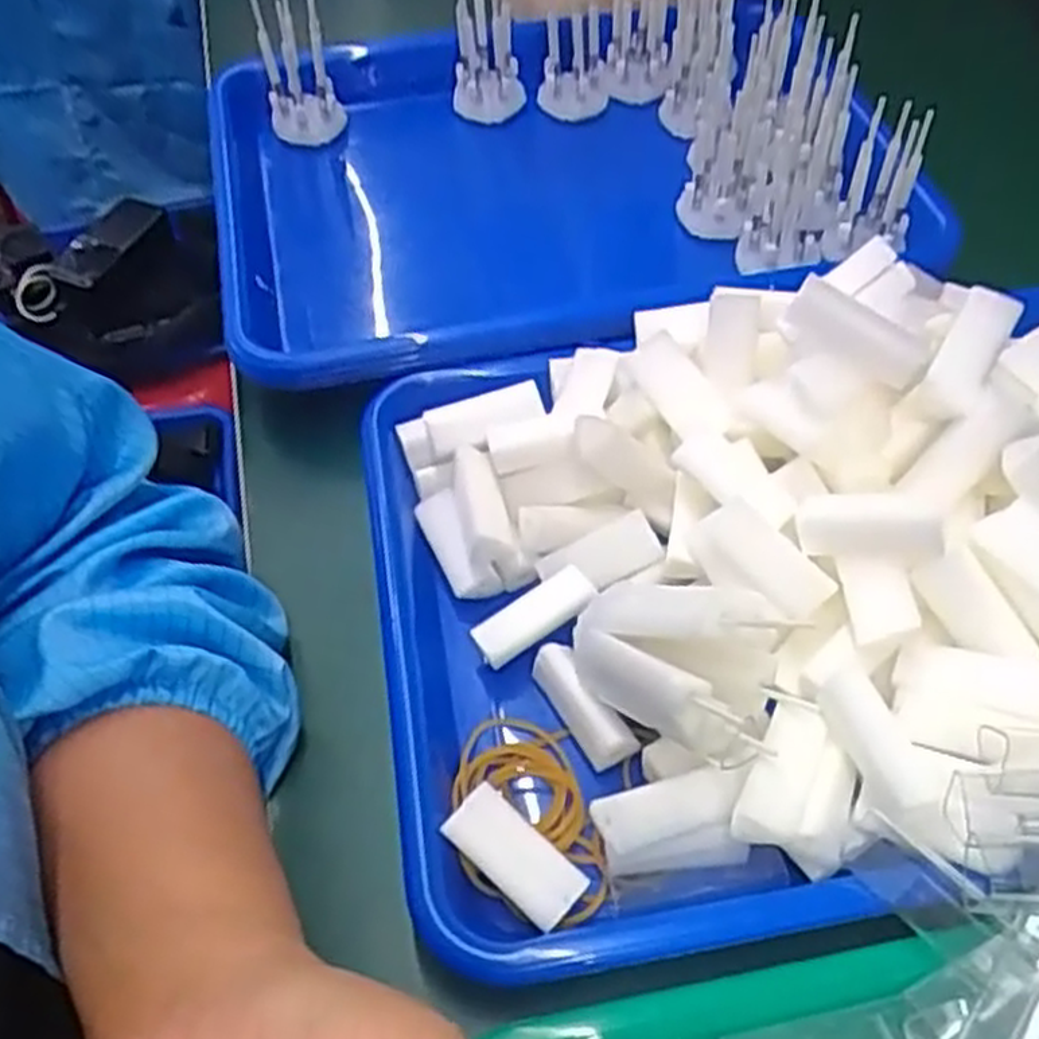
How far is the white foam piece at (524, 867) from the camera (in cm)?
30.7
